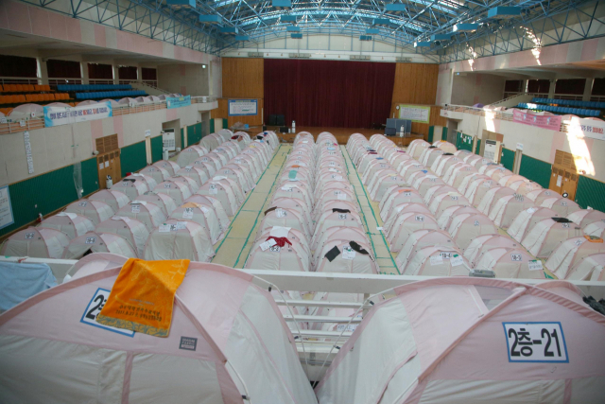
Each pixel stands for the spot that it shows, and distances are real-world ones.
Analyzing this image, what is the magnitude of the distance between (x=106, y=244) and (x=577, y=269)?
11.8 meters

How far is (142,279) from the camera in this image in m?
3.12

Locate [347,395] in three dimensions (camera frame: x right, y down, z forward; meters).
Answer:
(0.41, 1.74, 3.69)

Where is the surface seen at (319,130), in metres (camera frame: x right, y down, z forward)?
(1.59, -6.53, 37.19)

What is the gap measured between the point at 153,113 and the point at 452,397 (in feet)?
76.4

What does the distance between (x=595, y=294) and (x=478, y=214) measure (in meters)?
8.87

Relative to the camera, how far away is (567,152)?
17.8 metres

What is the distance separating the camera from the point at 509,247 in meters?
10.4

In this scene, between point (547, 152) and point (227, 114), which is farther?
point (227, 114)

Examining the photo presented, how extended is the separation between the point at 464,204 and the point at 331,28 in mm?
27200

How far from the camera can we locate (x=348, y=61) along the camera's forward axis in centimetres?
3731

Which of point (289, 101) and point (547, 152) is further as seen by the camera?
point (289, 101)

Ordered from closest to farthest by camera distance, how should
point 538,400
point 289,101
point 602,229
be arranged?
1. point 538,400
2. point 602,229
3. point 289,101

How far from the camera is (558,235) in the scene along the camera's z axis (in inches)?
475

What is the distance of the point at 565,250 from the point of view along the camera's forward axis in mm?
11156

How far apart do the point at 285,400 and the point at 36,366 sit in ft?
6.29

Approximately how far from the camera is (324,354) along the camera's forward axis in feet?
14.3

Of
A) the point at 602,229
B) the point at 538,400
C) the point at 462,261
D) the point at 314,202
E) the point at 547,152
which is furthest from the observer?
the point at 547,152

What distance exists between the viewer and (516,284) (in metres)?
3.17

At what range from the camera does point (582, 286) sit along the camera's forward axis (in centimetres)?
415

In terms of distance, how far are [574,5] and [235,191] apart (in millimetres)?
16981

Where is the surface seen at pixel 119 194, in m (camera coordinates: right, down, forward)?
(-6.34, -0.26, 14.18)

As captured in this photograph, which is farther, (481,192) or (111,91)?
(111,91)
